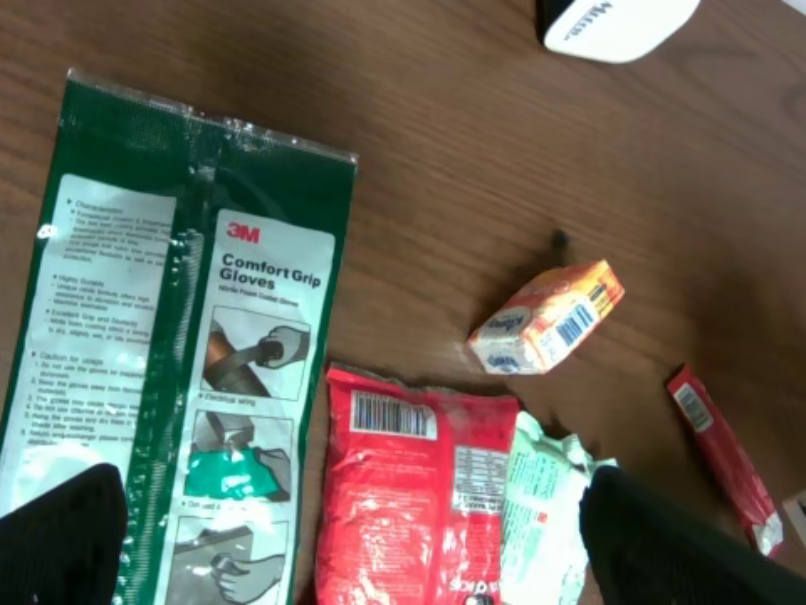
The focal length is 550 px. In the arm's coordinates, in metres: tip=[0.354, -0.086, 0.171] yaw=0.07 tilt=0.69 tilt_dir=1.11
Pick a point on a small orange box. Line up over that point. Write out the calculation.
Small orange box: at (549, 316)
Where the gripper would land: (204, 420)
Gap right in the image ≈ 0.163 m
Gap up in the image ≈ 0.052 m
Image right, in the arm's axes = (cos(yaw), sin(yaw)) = (cos(0.07), sin(0.07)) = (0.998, 0.070)
Image up, in the arm's axes = (-sin(yaw), cos(yaw)) = (-0.070, 0.998)
Move = gap right * image right + gap up * image up = 0.163 * (0.998, 0.070) + 0.052 * (-0.070, 0.998) = (0.159, 0.063) m
Goal = tip + move = (0.354, -0.086) + (0.159, 0.063) = (0.513, -0.023) m
Distance to move = sqrt(0.159^2 + 0.063^2) = 0.171 m
Lined up to begin with (within 0.02 m)? 0.171 >= 0.02, so no
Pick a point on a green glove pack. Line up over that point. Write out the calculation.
Green glove pack: at (190, 229)
Where the gripper would land: (204, 420)
Gap right in the image ≈ -0.010 m
Gap up in the image ≈ 0.088 m
Image right, in the arm's axes = (cos(yaw), sin(yaw)) = (cos(0.07), sin(0.07)) = (0.998, 0.070)
Image up, in the arm's axes = (-sin(yaw), cos(yaw)) = (-0.070, 0.998)
Move = gap right * image right + gap up * image up = -0.010 * (0.998, 0.070) + 0.088 * (-0.070, 0.998) = (-0.016, 0.087) m
Goal = tip + move = (0.354, -0.086) + (-0.016, 0.087) = (0.338, 0.001) m
Distance to move = sqrt((-0.016)^2 + 0.087^2) = 0.088 m
Lined up to begin with (within 0.02 m)? 0.088 >= 0.02, so no
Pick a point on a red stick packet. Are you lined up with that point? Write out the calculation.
Red stick packet: at (717, 442)
Where the gripper would land: (204, 420)
Gap right in the image ≈ 0.341 m
Gap up in the image ≈ -0.023 m
Image right, in the arm's axes = (cos(yaw), sin(yaw)) = (cos(0.07), sin(0.07)) = (0.998, 0.070)
Image up, in the arm's axes = (-sin(yaw), cos(yaw)) = (-0.070, 0.998)
Move = gap right * image right + gap up * image up = 0.341 * (0.998, 0.070) + (-0.023) * (-0.070, 0.998) = (0.342, 0.001) m
Goal = tip + move = (0.354, -0.086) + (0.342, 0.001) = (0.696, -0.085) m
Distance to move = sqrt(0.342^2 + 0.001^2) = 0.342 m
Lined up (within 0.02 m)? 0.342 >= 0.02, so no
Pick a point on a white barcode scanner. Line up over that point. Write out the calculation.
White barcode scanner: at (601, 31)
Where the gripper would land: (204, 420)
Gap right in the image ≈ 0.232 m
Gap up in the image ≈ 0.238 m
Image right, in the arm's axes = (cos(yaw), sin(yaw)) = (cos(0.07), sin(0.07)) = (0.998, 0.070)
Image up, in the arm's axes = (-sin(yaw), cos(yaw)) = (-0.070, 0.998)
Move = gap right * image right + gap up * image up = 0.232 * (0.998, 0.070) + 0.238 * (-0.070, 0.998) = (0.215, 0.254) m
Goal = tip + move = (0.354, -0.086) + (0.215, 0.254) = (0.569, 0.168) m
Distance to move = sqrt(0.215^2 + 0.254^2) = 0.333 m
Lined up to begin with (within 0.02 m)? 0.333 >= 0.02, so no
